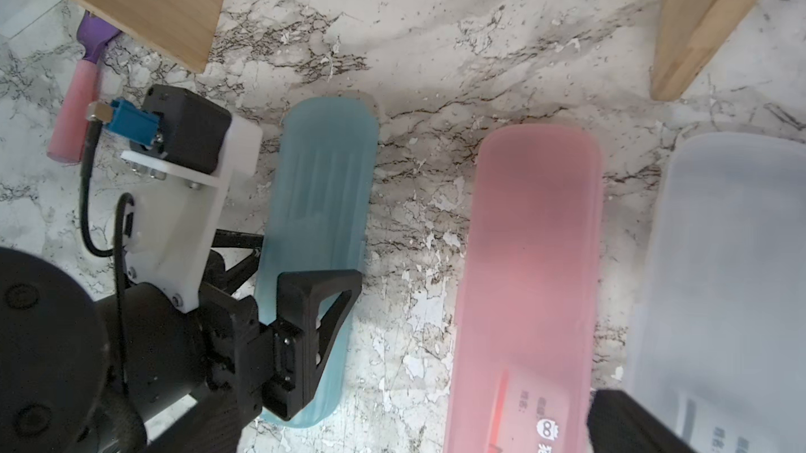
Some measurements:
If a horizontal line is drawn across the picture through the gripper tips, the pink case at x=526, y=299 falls above it.
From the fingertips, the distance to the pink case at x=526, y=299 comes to 6 inches.
